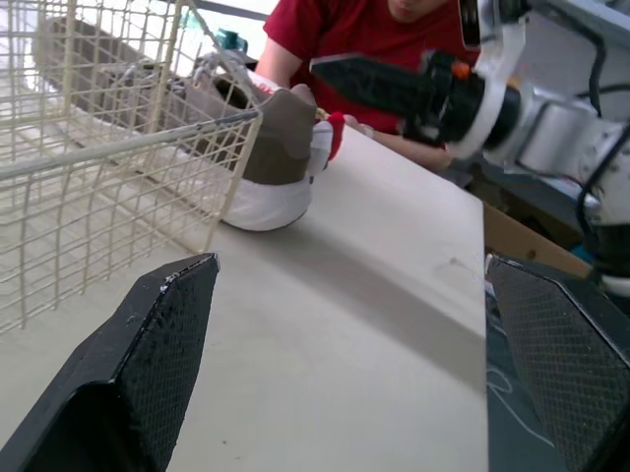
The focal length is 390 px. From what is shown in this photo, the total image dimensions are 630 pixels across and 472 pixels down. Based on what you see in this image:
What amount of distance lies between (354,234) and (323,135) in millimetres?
104

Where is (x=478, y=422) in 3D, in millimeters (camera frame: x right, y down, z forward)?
(106, 120, 249)

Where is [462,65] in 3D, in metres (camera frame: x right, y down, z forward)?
(0.093, -0.109, 0.244)

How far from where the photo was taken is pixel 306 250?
0.32 meters

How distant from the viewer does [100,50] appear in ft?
0.78

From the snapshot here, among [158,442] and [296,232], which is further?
[296,232]

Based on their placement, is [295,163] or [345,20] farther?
[345,20]

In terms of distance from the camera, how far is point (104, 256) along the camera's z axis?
0.22 metres

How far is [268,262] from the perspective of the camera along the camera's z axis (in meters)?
0.29

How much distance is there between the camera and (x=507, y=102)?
0.829 feet

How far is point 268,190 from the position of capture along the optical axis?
0.29 metres

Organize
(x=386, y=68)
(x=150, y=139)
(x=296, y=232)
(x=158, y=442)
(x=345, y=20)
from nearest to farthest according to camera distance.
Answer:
(x=158, y=442)
(x=150, y=139)
(x=386, y=68)
(x=296, y=232)
(x=345, y=20)

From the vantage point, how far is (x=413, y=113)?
0.777ft

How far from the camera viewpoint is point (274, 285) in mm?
271

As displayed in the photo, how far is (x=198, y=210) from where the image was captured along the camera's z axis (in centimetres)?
25.8

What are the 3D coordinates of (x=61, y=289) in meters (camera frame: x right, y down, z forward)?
(-0.131, 0.027, 0.199)

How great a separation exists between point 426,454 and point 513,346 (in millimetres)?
156

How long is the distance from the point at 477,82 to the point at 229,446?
9.85 inches

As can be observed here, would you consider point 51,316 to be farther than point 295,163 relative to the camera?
No

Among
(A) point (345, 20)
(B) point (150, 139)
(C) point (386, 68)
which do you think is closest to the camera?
(B) point (150, 139)

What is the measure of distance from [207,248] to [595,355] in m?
0.23

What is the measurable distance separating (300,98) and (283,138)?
33 millimetres

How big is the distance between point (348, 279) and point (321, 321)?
0.06 m
